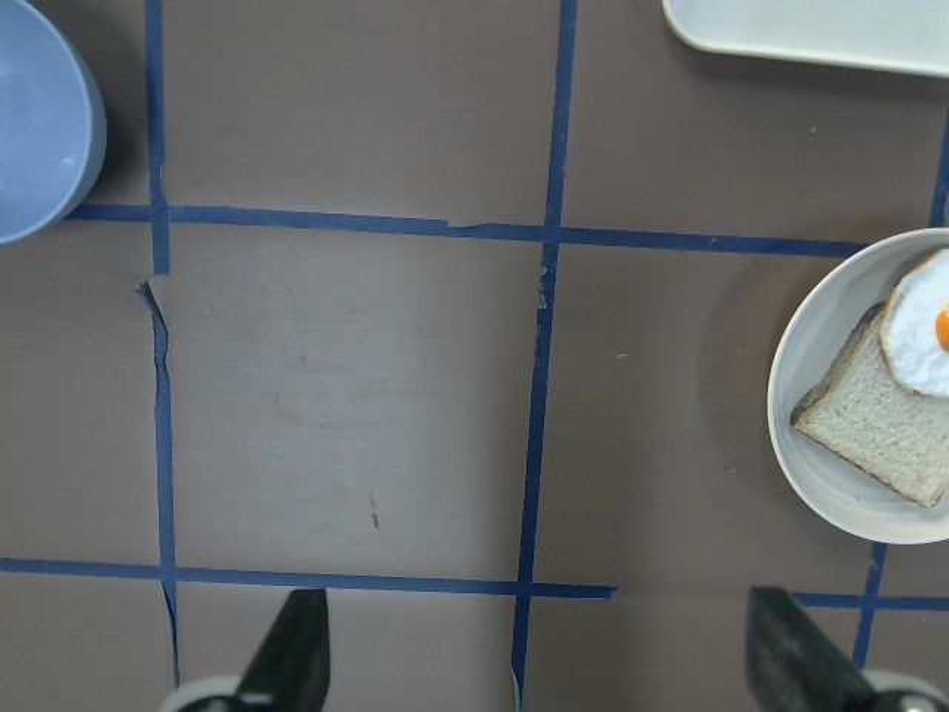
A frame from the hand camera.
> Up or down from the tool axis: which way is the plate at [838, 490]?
It's down in the gripper's frame.
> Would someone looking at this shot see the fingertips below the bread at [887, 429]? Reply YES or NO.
YES.
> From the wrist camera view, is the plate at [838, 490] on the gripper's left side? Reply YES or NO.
NO
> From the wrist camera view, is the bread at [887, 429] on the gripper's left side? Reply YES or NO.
NO
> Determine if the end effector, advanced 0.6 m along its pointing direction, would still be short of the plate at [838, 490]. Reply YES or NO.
NO
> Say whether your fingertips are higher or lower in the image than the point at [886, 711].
In the image, the fingertips appear higher than the point at [886, 711].
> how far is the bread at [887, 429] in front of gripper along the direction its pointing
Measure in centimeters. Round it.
Roughly 28 cm ahead of the tips.
